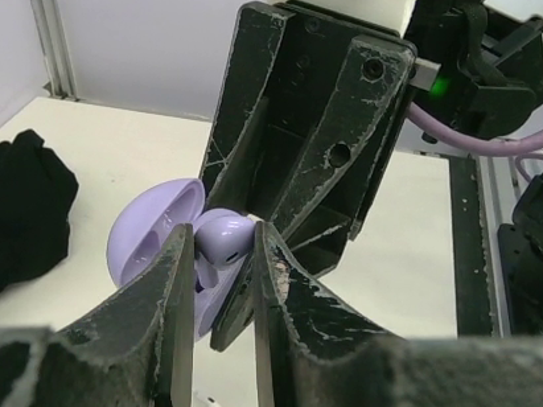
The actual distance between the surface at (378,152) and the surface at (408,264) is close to 441mm.
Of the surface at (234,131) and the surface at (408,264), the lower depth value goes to the surface at (234,131).
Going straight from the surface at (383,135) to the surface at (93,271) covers 473mm.
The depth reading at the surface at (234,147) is 198mm.
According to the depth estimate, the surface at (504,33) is 304mm from the camera.
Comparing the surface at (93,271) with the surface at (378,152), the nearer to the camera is the surface at (378,152).
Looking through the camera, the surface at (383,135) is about 201mm away.
